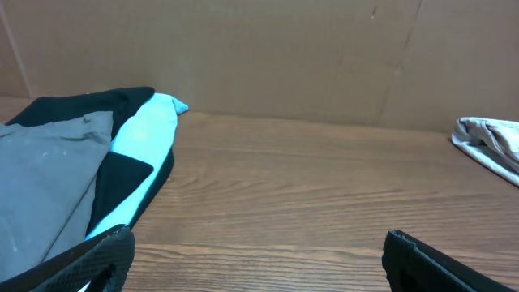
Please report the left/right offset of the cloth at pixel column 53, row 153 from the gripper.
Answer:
Left by 0.266 m
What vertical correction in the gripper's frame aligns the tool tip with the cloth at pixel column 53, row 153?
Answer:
Down by 0.083 m
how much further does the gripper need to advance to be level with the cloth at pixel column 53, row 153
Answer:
Around 0.226 m
